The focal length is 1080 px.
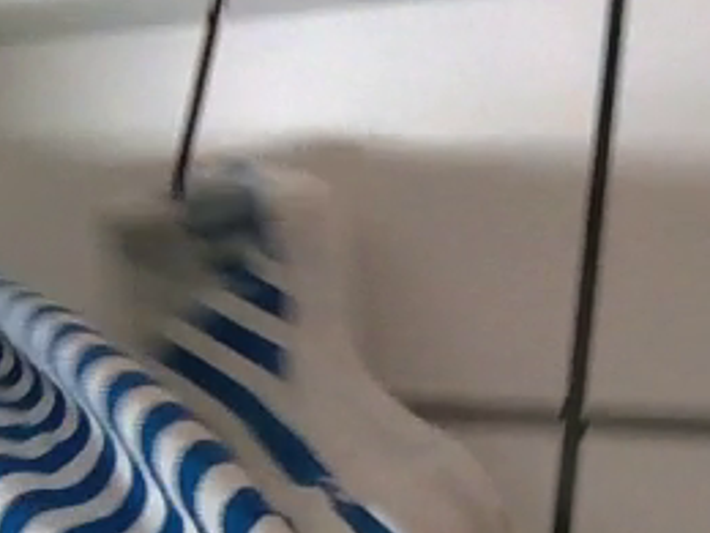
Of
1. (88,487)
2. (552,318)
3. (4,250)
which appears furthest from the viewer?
(4,250)

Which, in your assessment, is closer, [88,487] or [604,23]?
[88,487]

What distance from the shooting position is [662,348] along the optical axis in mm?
195

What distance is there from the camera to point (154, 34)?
0.28m

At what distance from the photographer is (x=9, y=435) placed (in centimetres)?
19.1

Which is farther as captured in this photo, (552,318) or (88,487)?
(552,318)

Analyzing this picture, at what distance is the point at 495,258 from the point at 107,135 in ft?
0.36

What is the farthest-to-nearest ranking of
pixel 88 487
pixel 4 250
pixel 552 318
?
pixel 4 250
pixel 552 318
pixel 88 487

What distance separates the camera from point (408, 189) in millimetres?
231

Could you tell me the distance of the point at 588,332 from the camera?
0.662 feet

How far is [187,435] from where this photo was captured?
0.543ft

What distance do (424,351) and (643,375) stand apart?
0.04 meters

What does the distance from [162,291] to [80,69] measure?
8.3 centimetres

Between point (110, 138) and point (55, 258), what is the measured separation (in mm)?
33

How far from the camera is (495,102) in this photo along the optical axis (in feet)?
0.76

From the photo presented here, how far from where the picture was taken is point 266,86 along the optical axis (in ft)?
0.85

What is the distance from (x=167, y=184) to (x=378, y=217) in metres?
0.06

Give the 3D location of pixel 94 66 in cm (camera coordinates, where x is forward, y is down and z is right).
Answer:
(28.4, -5.0, -6.6)

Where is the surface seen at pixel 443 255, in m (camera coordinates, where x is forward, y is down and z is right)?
(0.221, -0.002, 0.018)

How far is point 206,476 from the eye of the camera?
6.32 inches

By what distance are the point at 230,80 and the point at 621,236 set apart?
0.345ft

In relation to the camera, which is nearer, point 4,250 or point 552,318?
point 552,318

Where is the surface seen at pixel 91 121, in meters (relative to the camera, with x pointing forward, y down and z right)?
(0.277, -0.035, -0.065)
